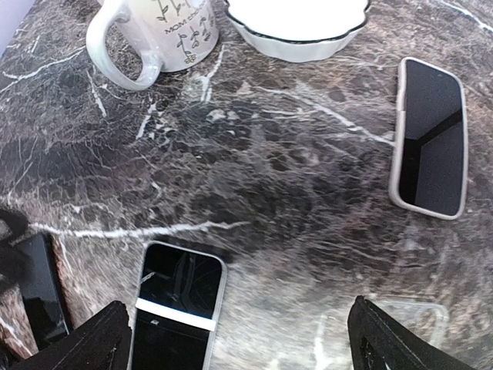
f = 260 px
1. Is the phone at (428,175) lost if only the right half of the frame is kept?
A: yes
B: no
B
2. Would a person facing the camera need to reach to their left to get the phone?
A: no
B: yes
B
